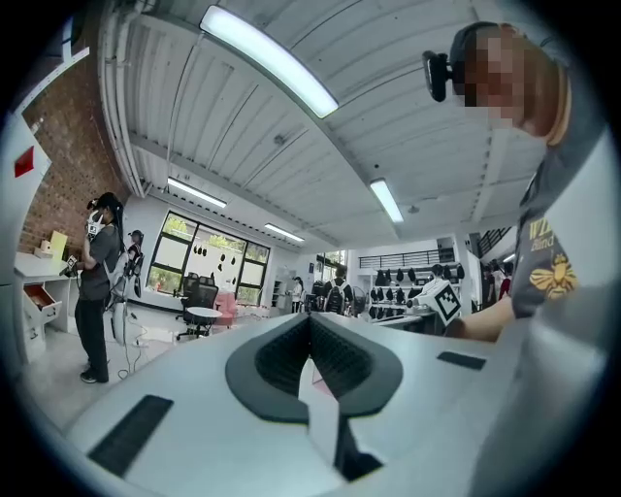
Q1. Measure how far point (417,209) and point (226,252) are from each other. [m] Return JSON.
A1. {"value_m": 5.01}

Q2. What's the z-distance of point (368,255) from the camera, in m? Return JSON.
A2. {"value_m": 5.54}

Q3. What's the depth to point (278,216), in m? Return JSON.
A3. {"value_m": 3.24}

